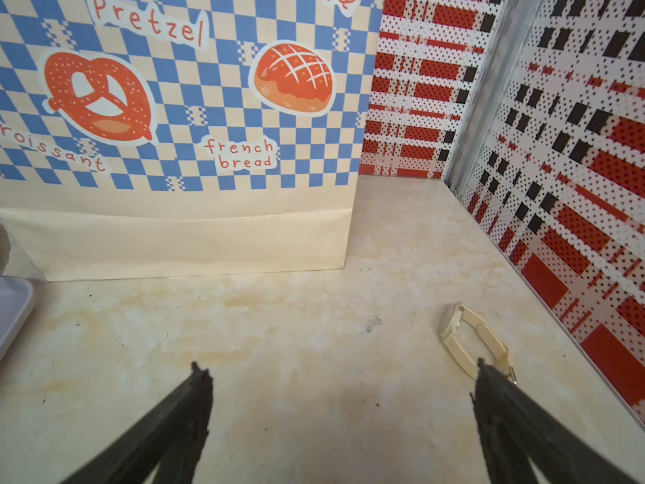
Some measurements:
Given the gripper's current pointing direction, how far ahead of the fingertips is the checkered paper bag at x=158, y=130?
12.9 cm along the approach axis.
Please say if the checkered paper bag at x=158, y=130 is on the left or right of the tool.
I'd say left.
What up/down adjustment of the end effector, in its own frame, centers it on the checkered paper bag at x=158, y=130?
Shift 6.6 cm up.
